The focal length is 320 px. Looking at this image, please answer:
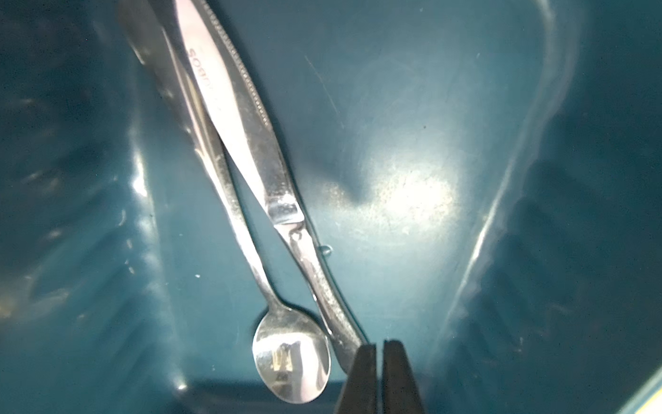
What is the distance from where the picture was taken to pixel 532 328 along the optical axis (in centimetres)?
10.7

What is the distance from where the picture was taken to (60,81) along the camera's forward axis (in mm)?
95

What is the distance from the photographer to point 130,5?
90 mm

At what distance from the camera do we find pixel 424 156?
11.2 cm

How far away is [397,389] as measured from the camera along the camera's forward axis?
0.07m

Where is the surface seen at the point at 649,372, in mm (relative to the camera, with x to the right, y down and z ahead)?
(74, 36, 68)

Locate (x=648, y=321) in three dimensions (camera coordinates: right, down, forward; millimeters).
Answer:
(75, 25, 68)

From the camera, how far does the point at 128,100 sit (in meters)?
0.10

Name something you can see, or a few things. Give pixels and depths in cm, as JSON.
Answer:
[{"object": "spoon", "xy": [290, 359], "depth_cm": 16.3}, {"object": "knife", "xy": [229, 98], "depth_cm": 10.3}, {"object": "teal tray", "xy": [455, 98], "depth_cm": 10.0}]

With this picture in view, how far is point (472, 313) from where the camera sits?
142mm

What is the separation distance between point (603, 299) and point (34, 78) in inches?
6.22

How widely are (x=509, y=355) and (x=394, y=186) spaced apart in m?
0.08

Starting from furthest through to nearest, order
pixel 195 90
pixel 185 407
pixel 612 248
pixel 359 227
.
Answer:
1. pixel 185 407
2. pixel 359 227
3. pixel 195 90
4. pixel 612 248

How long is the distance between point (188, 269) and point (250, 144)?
0.06m

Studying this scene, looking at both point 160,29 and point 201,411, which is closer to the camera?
point 160,29

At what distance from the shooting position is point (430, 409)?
0.17 meters

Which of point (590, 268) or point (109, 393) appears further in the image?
point (109, 393)

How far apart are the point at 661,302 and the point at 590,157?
3.9 cm
